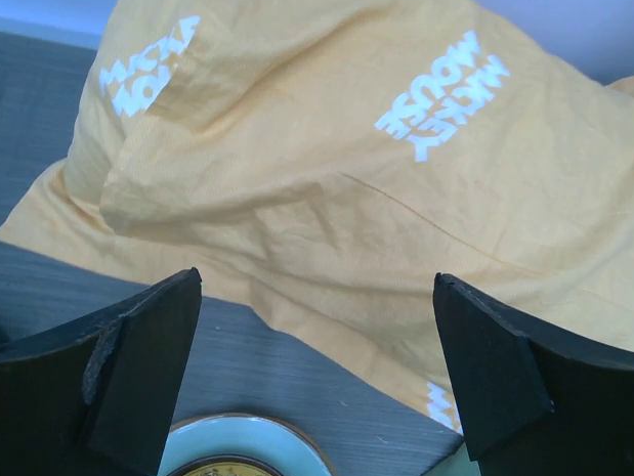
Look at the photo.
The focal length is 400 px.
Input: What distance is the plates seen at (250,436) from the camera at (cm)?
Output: 33.4 centimeters
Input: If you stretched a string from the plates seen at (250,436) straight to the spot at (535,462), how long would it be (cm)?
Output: 29.7 centimeters
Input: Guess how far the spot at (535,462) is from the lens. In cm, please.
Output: 8.1 centimeters
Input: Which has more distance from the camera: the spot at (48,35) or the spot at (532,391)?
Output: the spot at (48,35)
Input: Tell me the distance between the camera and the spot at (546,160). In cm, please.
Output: 30.5 centimeters
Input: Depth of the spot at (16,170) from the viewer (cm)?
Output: 44.3 centimeters
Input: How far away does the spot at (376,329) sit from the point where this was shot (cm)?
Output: 33.5 centimeters
